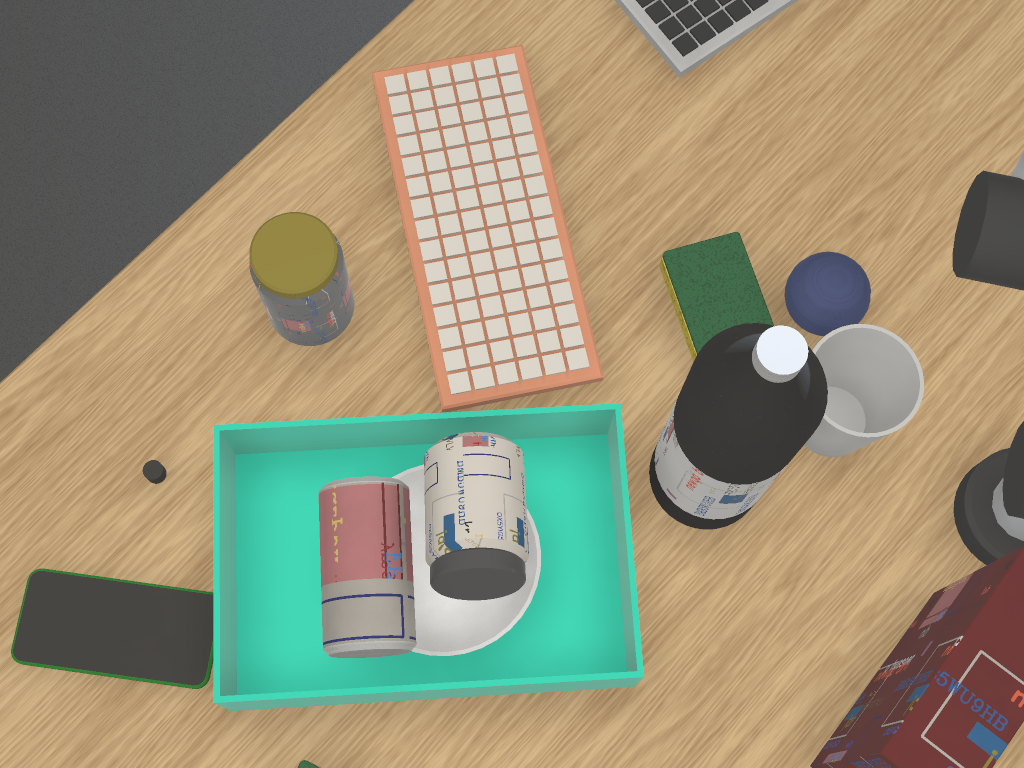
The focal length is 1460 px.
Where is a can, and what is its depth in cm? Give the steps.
Pixel: (366, 568)
Edge pixels: (364, 477), (369, 657)
Span in pixels = √((369 - 364)² + (657 - 477)²) = 180 px
Real span ≈ 12.6 cm
Distance from the camera = focal length × real span / span in pixels = 1460 × 12.6 / 180 = 102.2 cm
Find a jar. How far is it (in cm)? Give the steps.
Pixel: (475, 516)
Edge pixels: (475, 432), (477, 599)
Span in pixels = √((477 - 475)² + (599 - 432)²) = 167 px
Real span ≈ 11.9 cm
Distance from the camera = focal length × real span / span in pixels = 1460 × 11.9 / 167 = 104.0 cm
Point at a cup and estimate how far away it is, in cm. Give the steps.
Pixel: (865, 388)
Edge pixels: (861, 447), (871, 325)
Span in pixels = √((871 - 861)² + (447 - 325)²) = 122 px
Real span ≈ 8.9 cm
Distance from the camera = focal length × real span / span in pixels = 1460 × 8.9 / 122 = 106.5 cm
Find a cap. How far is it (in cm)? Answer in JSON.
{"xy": [154, 471], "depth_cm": 112.0}
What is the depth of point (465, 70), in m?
1.222
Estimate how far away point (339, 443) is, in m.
1.124
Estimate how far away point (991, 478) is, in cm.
110.9
